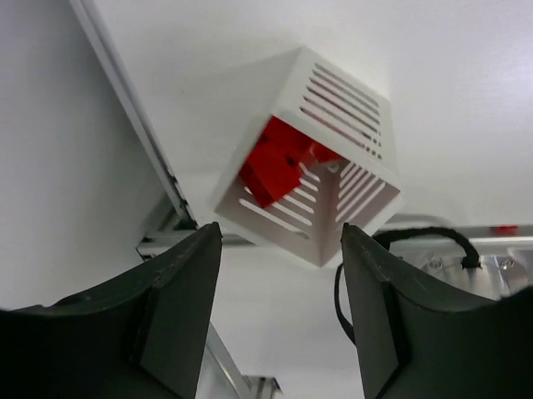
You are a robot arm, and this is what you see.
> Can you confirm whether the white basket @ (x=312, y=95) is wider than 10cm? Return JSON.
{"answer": false}
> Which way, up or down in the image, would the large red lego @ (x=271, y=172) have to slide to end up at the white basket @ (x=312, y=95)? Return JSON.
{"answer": "up"}
